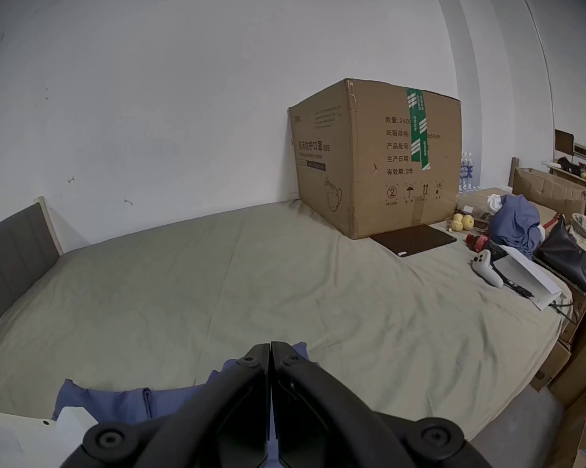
Prompt: Based on this photo, what's the distance between the spot at (111, 282) and the spot at (301, 395)? Measure in cm.
Response: 78.8 cm.

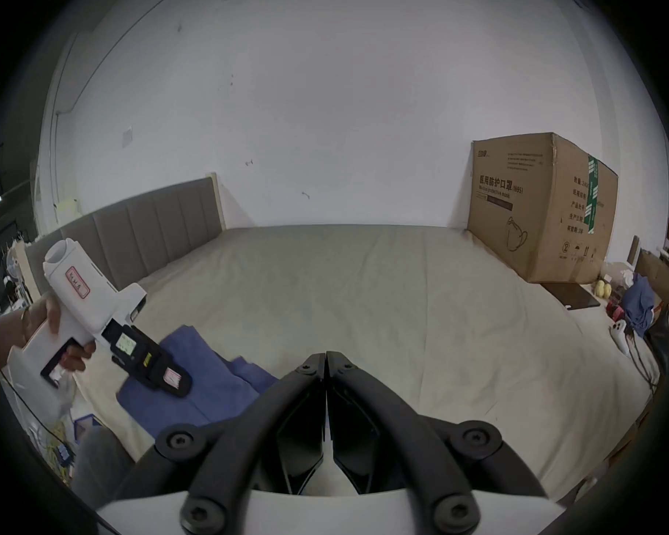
Prompt: Based on this photo, what's the distance between the spot at (404, 337) and the spot at (375, 150)? Measure in cm.
Response: 92.7 cm.

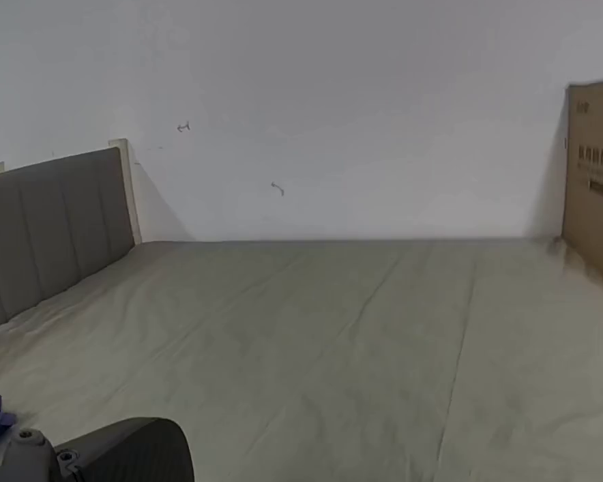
Prompt: Based on this photo, what's the distance between the spot at (383, 239) and the spot at (207, 463)? Measure in cm.
Response: 86.8 cm.

